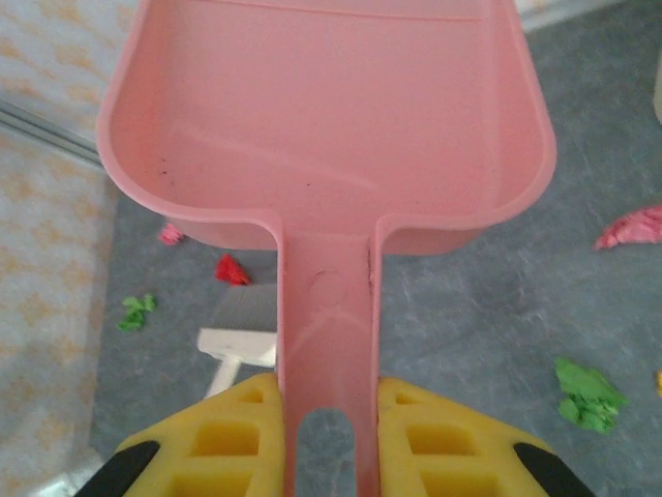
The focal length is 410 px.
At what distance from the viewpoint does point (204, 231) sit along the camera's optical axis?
111mm

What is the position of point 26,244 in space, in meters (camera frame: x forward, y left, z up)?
(0.729, 0.563, 0.000)

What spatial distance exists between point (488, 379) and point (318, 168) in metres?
0.405

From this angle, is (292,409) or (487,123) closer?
(292,409)

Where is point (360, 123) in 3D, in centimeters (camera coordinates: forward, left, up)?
(15.0, -0.9, 4.5)

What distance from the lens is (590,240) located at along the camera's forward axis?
447 millimetres

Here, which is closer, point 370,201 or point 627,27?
point 370,201

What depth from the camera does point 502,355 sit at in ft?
1.507

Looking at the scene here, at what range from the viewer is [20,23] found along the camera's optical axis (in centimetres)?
55.0

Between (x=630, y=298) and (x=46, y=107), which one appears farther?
(x=46, y=107)

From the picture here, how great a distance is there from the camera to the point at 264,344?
0.422 m

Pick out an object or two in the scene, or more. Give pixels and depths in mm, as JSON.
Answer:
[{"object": "pink dustpan", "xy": [331, 136], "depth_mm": 150}]

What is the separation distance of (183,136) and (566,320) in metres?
0.442

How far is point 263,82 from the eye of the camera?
154mm

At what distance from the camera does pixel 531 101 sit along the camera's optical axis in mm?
127

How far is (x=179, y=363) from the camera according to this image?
66.4cm

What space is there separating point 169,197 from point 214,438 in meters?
0.090

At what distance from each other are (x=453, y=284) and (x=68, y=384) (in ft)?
2.404
